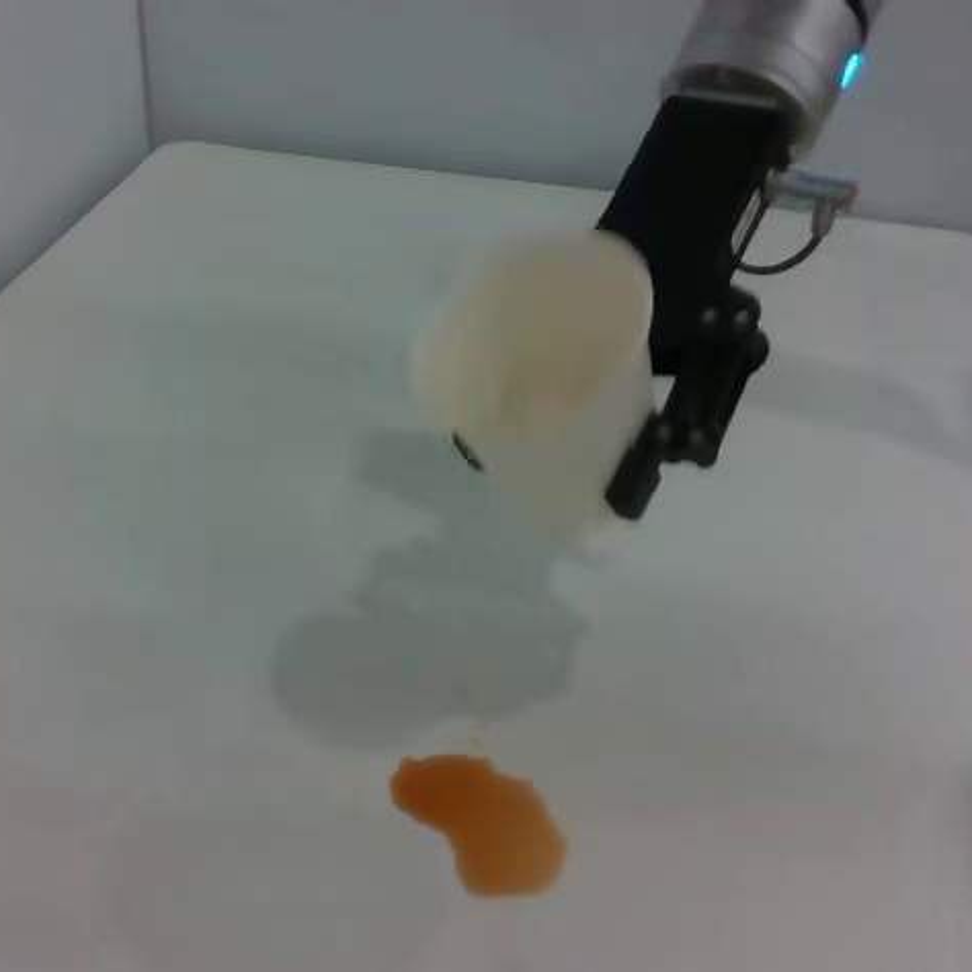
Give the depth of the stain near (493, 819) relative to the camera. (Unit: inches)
The camera is 17.2 in from the stain near (493, 819).
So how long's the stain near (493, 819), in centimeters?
It's 6.2 cm long.
